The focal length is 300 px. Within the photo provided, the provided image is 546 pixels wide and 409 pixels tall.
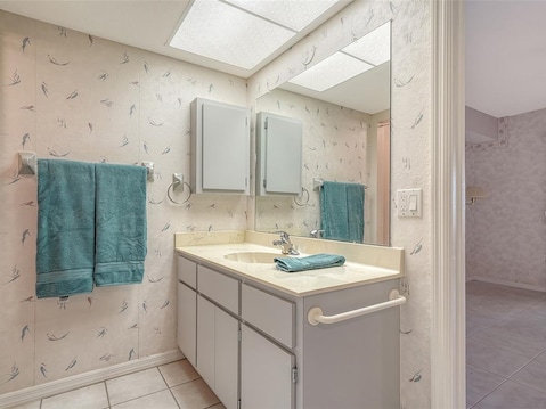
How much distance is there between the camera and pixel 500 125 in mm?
4259

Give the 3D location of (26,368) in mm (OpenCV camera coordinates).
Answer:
(-1456, 976, 1906)

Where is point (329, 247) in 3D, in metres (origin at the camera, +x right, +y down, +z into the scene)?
(0.34, 0.26, 1.77)

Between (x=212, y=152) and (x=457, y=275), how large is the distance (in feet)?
5.88

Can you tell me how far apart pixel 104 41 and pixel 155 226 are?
51.0 inches

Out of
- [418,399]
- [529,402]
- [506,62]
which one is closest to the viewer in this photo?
[418,399]

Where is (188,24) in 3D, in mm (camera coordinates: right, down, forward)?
(-519, -1124, 1932)

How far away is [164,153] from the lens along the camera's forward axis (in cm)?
229

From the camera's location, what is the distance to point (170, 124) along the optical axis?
90.9 inches

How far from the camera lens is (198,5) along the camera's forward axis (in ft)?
5.76

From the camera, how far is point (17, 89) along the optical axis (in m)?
1.89

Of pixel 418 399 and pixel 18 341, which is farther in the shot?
pixel 18 341

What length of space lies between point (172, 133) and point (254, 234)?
99 cm

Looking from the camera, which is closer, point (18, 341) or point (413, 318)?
point (413, 318)

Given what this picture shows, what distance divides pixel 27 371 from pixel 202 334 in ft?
3.45

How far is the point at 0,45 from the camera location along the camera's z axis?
185 cm

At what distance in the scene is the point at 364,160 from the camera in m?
1.64

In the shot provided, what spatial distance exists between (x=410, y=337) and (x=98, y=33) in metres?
2.56

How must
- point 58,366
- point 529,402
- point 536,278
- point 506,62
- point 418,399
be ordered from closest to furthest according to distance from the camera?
1. point 418,399
2. point 529,402
3. point 58,366
4. point 506,62
5. point 536,278

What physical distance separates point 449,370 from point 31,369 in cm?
230

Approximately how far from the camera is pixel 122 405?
1813 mm

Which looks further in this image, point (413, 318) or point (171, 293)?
point (171, 293)

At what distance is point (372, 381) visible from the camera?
126 centimetres
